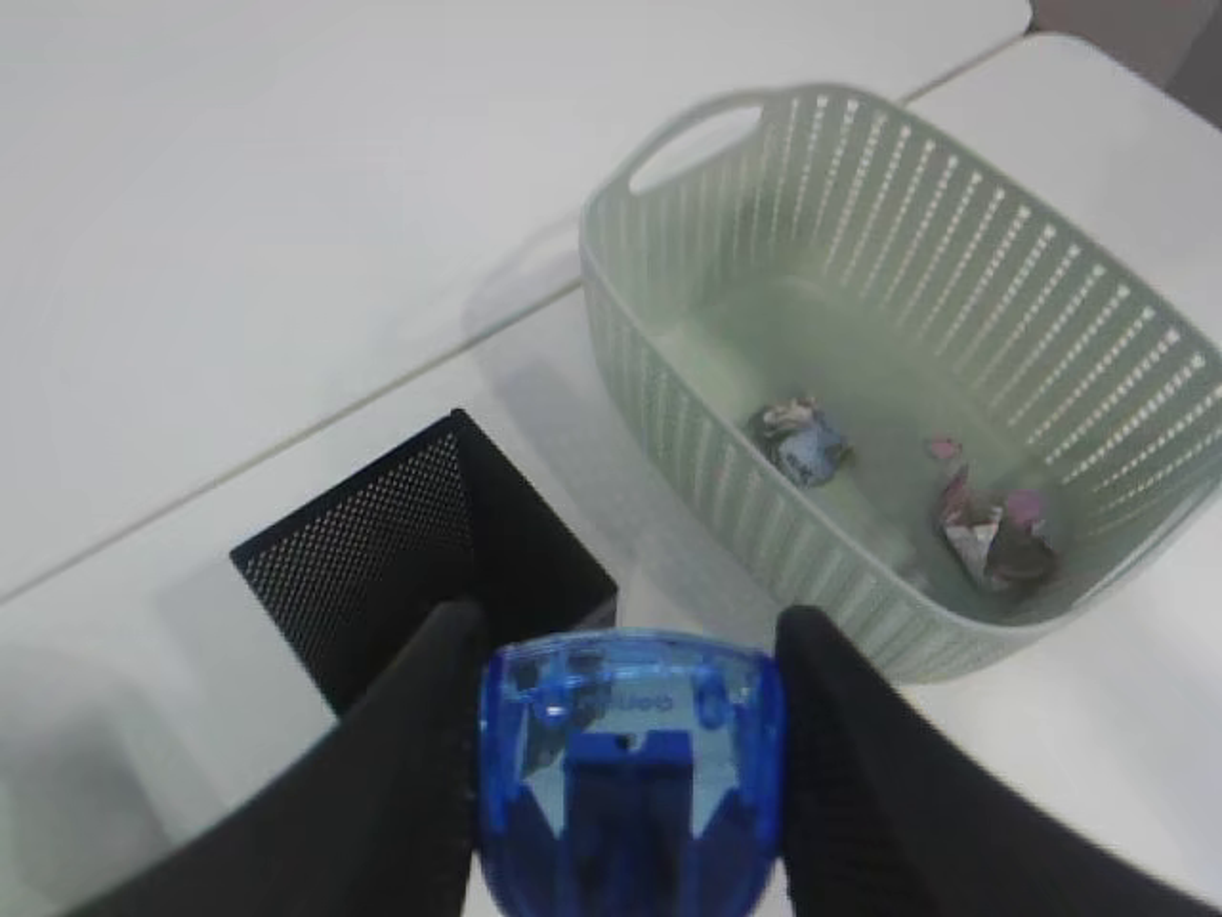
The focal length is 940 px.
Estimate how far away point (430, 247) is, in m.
0.43
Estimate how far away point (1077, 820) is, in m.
0.32
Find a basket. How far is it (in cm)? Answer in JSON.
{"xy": [842, 256], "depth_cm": 42.1}
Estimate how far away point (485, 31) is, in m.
0.52
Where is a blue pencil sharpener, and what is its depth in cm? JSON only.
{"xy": [631, 744], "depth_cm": 10.7}
